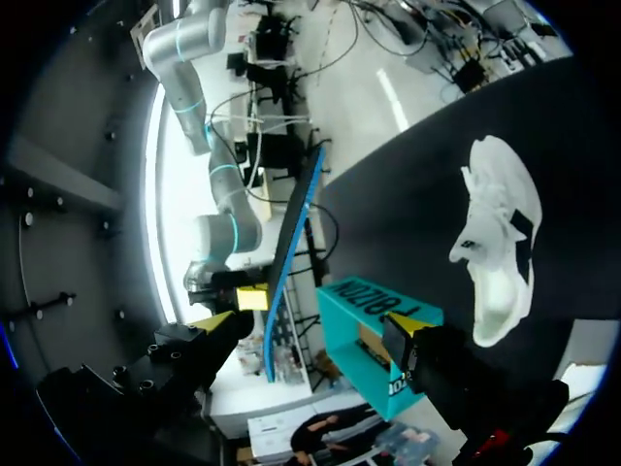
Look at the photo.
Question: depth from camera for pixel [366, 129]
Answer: 1576 mm, roughly.

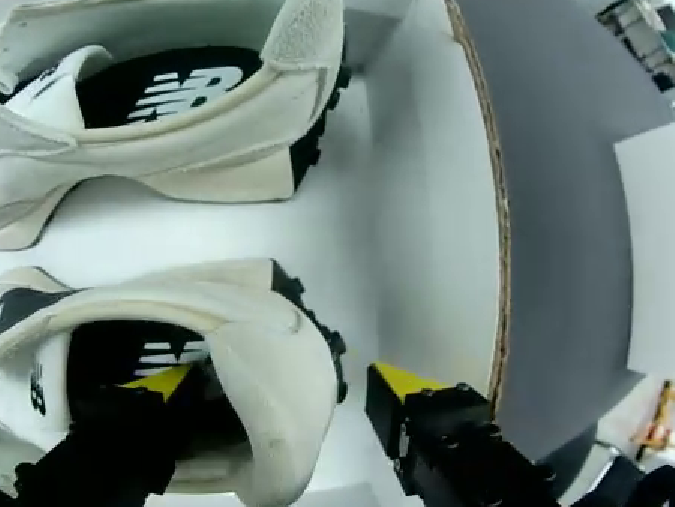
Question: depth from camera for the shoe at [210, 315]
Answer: 79 mm, roughly.

